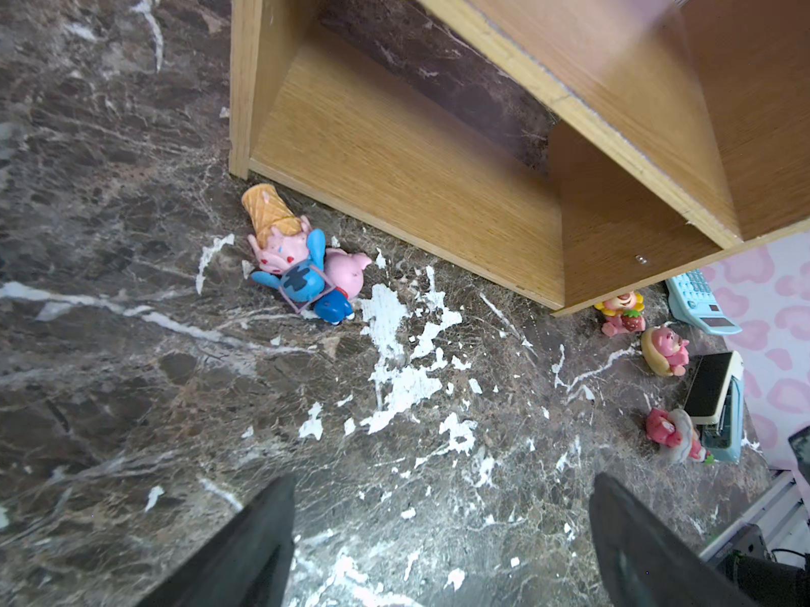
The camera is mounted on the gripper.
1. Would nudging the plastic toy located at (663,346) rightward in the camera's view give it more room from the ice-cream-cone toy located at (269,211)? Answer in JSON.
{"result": "yes"}
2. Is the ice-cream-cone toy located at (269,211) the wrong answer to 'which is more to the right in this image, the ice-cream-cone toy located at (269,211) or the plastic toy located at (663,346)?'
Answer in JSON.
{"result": "yes"}
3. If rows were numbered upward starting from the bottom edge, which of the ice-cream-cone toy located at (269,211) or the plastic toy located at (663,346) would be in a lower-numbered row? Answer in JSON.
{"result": "the plastic toy"}
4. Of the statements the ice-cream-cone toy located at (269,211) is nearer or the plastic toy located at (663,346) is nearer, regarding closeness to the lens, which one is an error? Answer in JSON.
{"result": "the plastic toy is nearer"}
